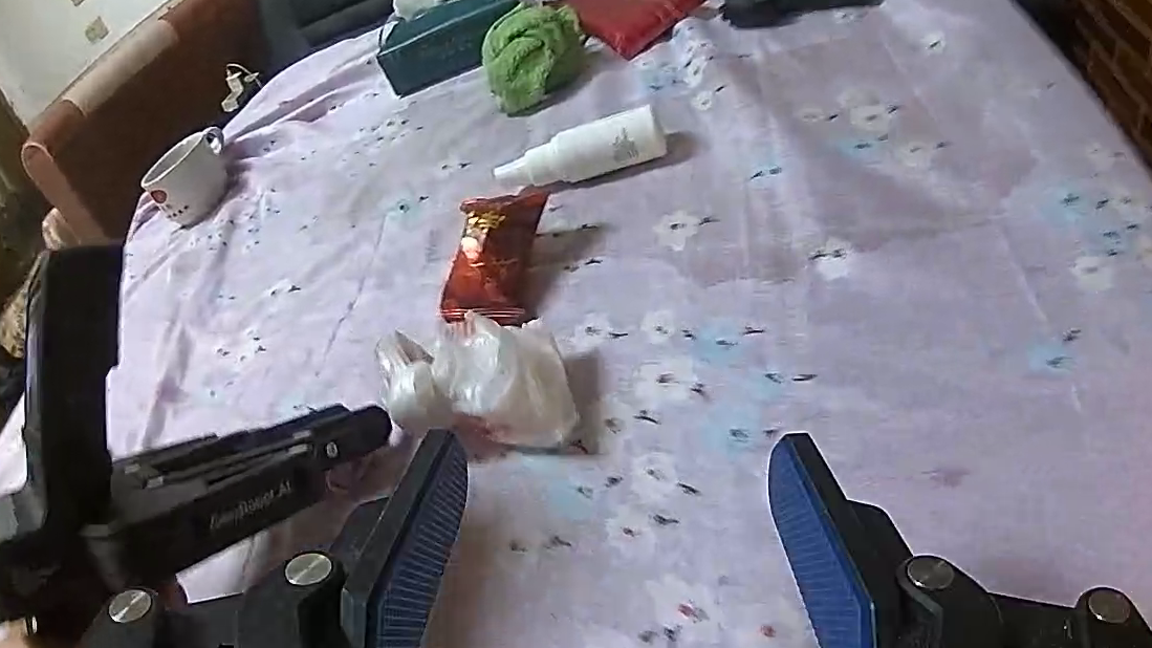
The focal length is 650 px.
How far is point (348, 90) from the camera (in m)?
0.630
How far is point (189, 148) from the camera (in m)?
0.564
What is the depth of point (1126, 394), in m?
0.170
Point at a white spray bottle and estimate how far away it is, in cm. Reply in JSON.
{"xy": [592, 146], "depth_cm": 34.8}
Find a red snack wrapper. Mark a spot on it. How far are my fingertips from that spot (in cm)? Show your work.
Where the fingertips would meet: at (622, 454), depth: about 12.9 cm
Red snack wrapper: at (498, 256), depth: about 29.9 cm
Ahead = object depth - fingertip depth = 29.9 - 12.9 = 17.0 cm
Right of the fingertips: about -5.7 cm
Down from the fingertips: about -4.6 cm
Distance = sqrt(ahead^2 + right^2 + down^2) = sqrt(17.0^2 + (-5.7)^2 + (-4.6)^2) = 18.5 cm
